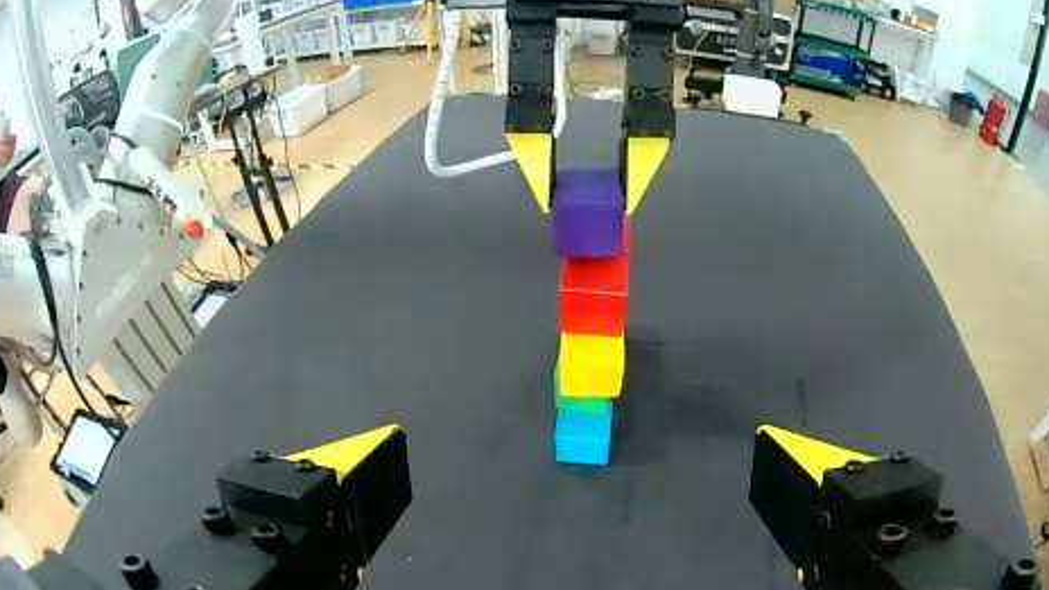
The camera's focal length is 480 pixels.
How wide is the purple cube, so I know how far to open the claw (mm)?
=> Roughly 30 mm
